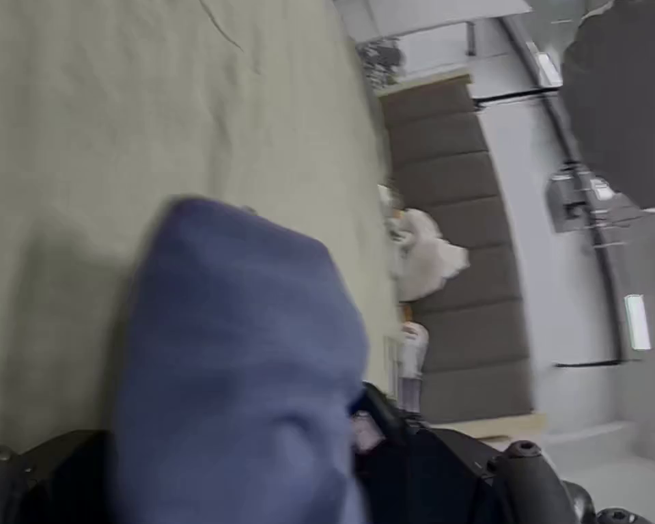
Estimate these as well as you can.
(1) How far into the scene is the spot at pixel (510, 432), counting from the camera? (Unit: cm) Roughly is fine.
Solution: 93 cm
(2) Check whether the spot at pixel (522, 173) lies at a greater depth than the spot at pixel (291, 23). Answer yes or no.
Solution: yes
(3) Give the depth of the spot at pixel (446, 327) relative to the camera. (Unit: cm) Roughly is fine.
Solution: 104 cm
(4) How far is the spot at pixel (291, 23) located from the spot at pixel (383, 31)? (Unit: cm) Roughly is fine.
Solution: 267 cm
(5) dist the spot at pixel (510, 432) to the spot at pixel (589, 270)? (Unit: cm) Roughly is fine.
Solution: 613 cm
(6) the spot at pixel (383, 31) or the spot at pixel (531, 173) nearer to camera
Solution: the spot at pixel (383, 31)
